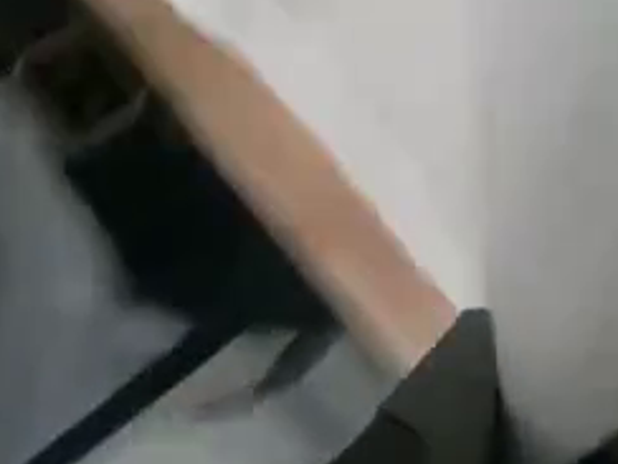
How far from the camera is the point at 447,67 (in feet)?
0.859

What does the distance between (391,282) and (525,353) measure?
10.56 inches

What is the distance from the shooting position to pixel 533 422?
3.27 inches

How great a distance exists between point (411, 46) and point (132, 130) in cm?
16.2

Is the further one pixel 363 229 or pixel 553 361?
pixel 363 229

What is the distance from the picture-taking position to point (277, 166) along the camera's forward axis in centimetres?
36.2

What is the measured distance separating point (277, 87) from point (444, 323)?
120mm

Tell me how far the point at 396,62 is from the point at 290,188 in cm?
10.5

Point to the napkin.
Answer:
(500, 300)

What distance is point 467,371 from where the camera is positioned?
0.082 meters

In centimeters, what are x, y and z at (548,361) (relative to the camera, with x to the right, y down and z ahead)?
(2.5, 1.4, 8.5)

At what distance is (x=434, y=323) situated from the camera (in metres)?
0.351

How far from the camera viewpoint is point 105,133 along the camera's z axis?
1.222 ft

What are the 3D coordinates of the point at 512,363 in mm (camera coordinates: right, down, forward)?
(22, 14, 86)

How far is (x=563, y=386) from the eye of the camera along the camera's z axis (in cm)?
7.8

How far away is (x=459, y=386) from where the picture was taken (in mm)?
78
